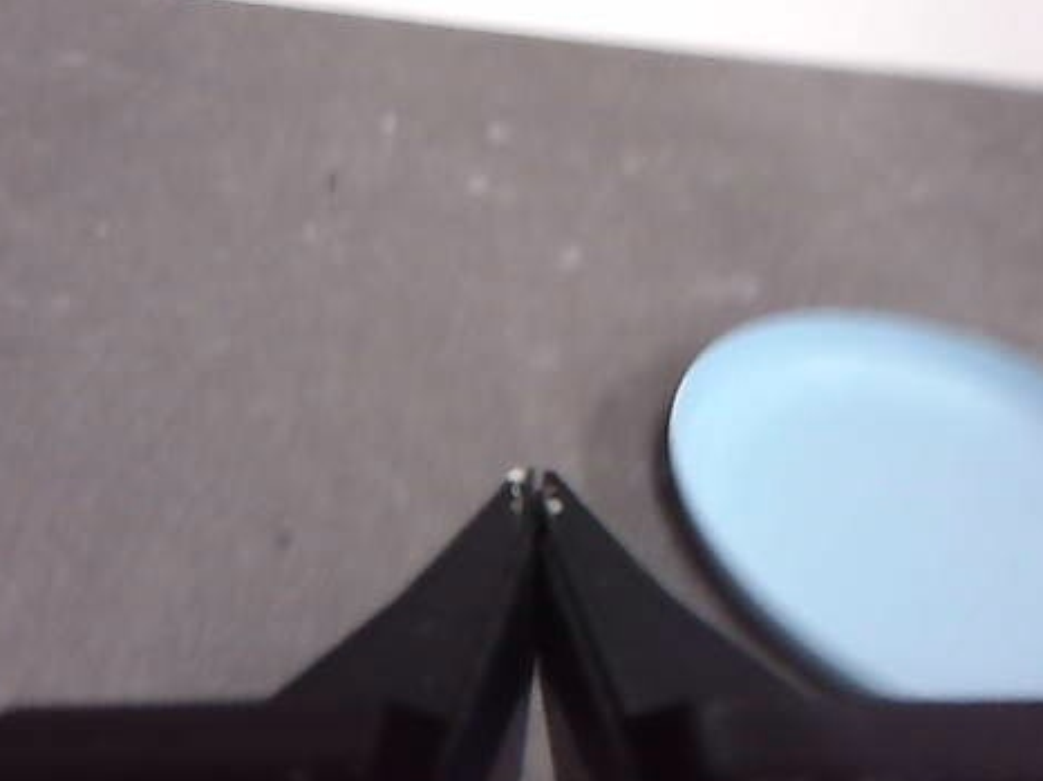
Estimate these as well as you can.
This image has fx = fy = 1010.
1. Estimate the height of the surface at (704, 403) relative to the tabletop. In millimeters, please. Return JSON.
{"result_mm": 18}
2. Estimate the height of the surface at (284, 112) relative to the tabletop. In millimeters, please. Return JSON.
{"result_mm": 0}
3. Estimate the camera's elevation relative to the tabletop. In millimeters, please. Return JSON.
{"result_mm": 237}
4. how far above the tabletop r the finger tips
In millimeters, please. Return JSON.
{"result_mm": 145}
